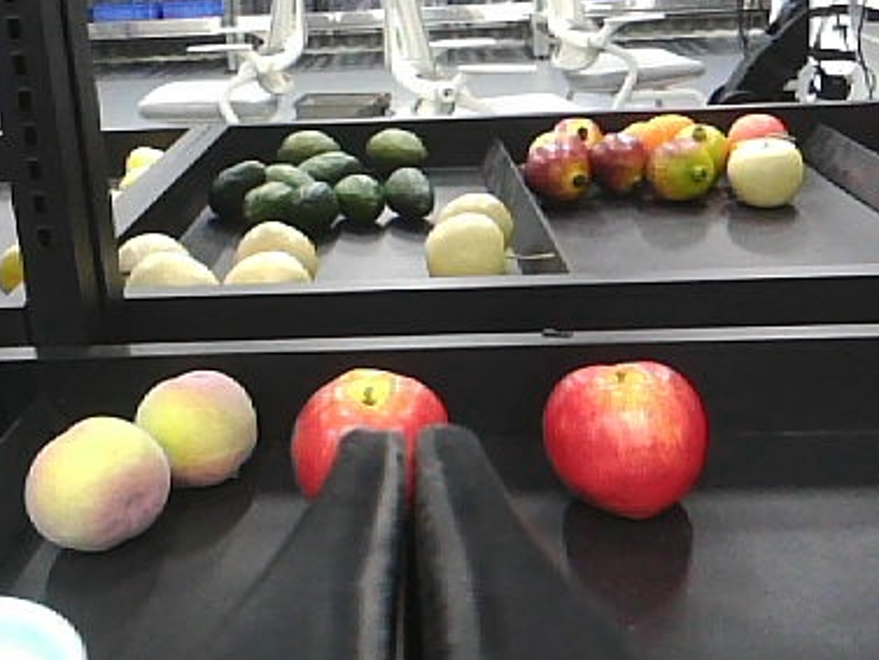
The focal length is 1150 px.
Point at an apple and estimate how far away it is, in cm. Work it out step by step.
Pixel: (626, 423)
Edge pixels: (544, 439), (707, 439)
Apparent size = 707 - 544 = 163 px
Actual size: about 9.7 cm
Depth = focal length * actual size / apparent size = 1150 * 9.7 / 163 = 68.4 cm
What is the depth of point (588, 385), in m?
0.704
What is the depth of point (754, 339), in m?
0.788
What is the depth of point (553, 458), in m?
0.714
